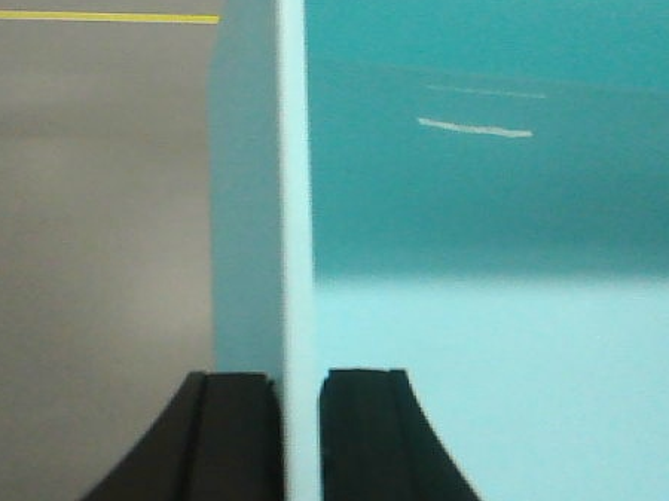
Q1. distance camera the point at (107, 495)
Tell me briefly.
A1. Looking through the camera, the point at (107, 495) is about 81 mm away.

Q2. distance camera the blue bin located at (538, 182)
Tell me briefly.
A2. Looking through the camera, the blue bin located at (538, 182) is about 247 mm away.

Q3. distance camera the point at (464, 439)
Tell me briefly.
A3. Looking through the camera, the point at (464, 439) is about 217 mm away.

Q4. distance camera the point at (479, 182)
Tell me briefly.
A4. Looking through the camera, the point at (479, 182) is about 244 mm away.

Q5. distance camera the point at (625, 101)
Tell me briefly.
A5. Looking through the camera, the point at (625, 101) is about 299 mm away.

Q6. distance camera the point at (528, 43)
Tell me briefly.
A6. Looking through the camera, the point at (528, 43) is about 239 mm away.

